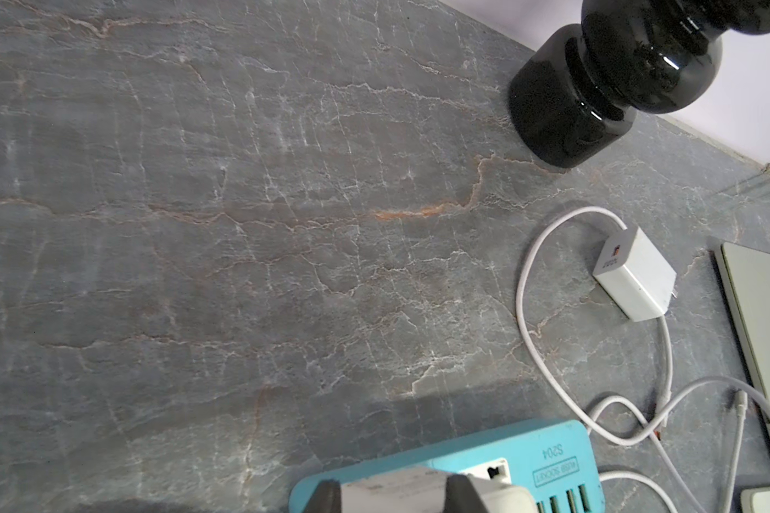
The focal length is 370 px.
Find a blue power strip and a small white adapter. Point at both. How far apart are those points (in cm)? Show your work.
Blue power strip: at (535, 455), depth: about 19.0 cm
Small white adapter: at (634, 272), depth: about 27.4 cm
Offset in the image plane: about 14.1 cm
Depth offset = 27.4 - 19.0 = 8.4 cm
Total distance = sqrt(offset in the image plane^2 + depth offset^2) = sqrt(14.1^2 + 8.4^2) = 16.4 cm
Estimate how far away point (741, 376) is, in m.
0.357
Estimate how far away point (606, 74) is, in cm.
24.5
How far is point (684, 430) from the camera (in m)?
0.296
